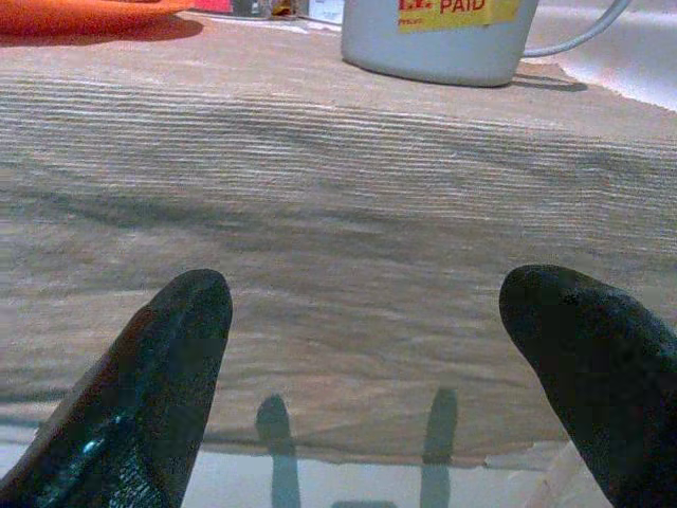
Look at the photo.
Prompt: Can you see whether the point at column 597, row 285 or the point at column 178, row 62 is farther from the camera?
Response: The point at column 178, row 62

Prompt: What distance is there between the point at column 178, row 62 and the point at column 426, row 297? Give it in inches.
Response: About 4.6 inches

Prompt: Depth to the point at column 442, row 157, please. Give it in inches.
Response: About 4.9 inches

